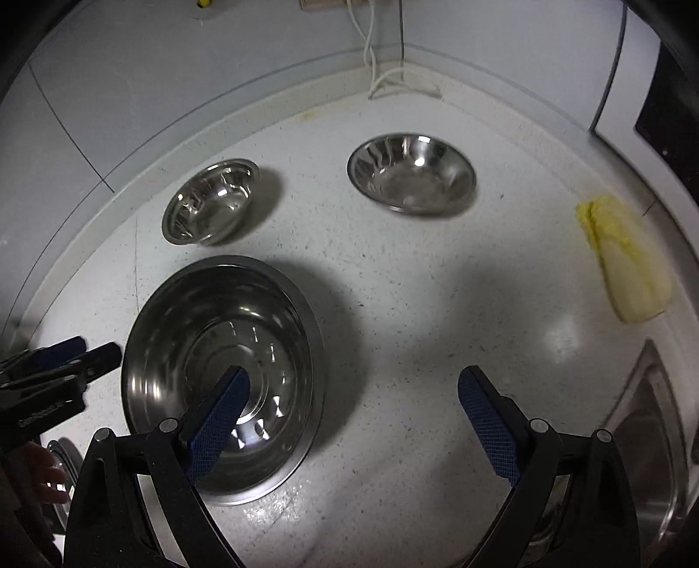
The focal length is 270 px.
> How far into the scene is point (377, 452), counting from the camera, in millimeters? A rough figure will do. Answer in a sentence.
The scene depth at point (377, 452) is 149 mm.
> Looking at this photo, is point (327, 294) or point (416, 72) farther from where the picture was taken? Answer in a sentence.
Comparing point (416, 72) and point (327, 294), the more distant object is point (416, 72).
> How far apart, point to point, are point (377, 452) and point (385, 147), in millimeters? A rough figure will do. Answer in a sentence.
Measured point to point, point (377, 452) and point (385, 147) are 285 mm apart.
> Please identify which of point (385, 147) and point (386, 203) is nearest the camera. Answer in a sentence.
Of point (385, 147) and point (386, 203), the lower depth value goes to point (386, 203).
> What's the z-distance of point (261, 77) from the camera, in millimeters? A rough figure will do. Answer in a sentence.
Point (261, 77) is at a depth of 294 mm.
